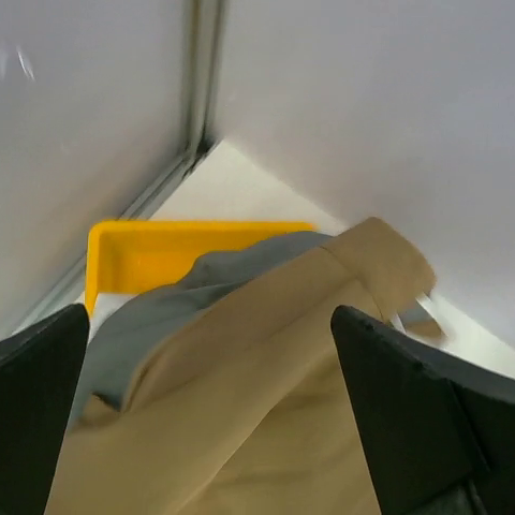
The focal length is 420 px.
Query: Would you say the yellow bin at (133,256) is less than 50 centimeters from the gripper's fingertips?
Result: Yes.
